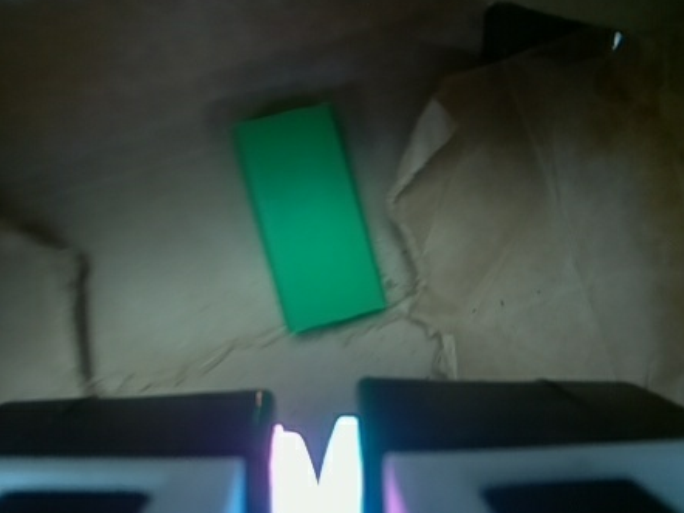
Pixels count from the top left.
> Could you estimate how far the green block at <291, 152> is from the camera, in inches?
6.2 in
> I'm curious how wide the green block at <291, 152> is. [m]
0.031 m
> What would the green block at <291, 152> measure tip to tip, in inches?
2.6 in
